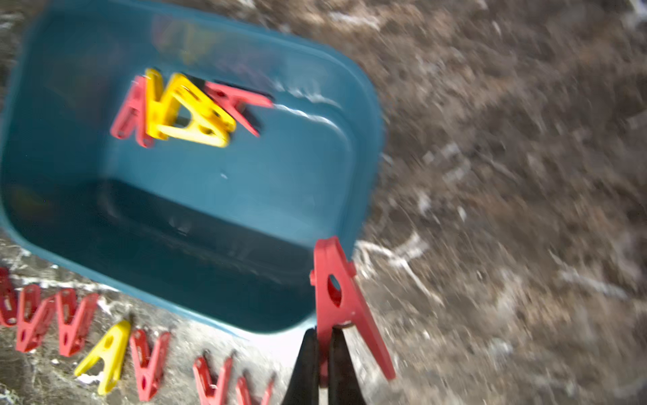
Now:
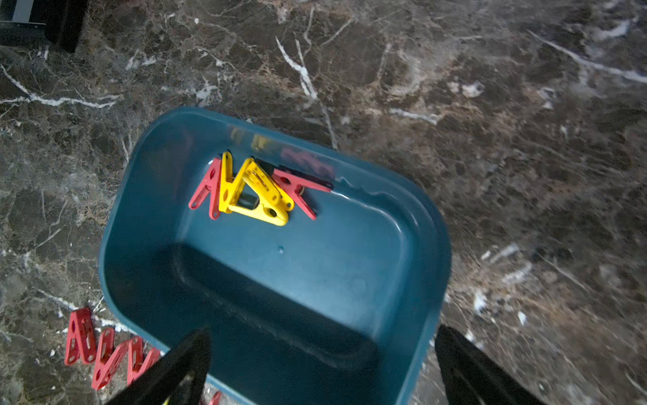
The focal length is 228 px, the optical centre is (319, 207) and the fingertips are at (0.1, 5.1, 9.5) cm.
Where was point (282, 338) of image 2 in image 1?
[229, 263]
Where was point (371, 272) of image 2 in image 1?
[319, 187]
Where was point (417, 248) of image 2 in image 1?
[360, 152]
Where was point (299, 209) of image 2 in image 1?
[242, 128]
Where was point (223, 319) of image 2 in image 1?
[163, 252]
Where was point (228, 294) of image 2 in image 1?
[169, 228]
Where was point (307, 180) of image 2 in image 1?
[245, 92]
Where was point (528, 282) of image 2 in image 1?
[467, 178]
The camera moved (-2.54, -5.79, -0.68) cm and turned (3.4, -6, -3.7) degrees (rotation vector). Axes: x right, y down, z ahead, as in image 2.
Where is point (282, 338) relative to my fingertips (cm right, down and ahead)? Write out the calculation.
In image 1: (229, 263)
Lens distortion: small, but non-square pixels can throw off triangulation
Depth by eye ~ 20.6 cm
Right of the camera ~ -3.4 cm
Down from the camera ~ 11.0 cm
Offset = (right, down, depth) - fingertips = (-3.4, 11.0, 20.6) - (0.1, 5.1, 9.5) = (-3.5, 5.9, 11.1) cm
Between the fingers? no
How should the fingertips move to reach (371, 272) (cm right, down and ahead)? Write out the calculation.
In image 1: (319, 187)
Lens distortion: small, but non-square pixels can throw off triangulation
Depth by eye ~ 19.9 cm
Right of the camera ~ 4.5 cm
Down from the camera ~ 5.3 cm
Offset = (right, down, depth) - fingertips = (4.5, 5.3, 19.9) - (0.1, 5.1, 9.5) = (4.4, 0.2, 10.4) cm
Between the fingers? no
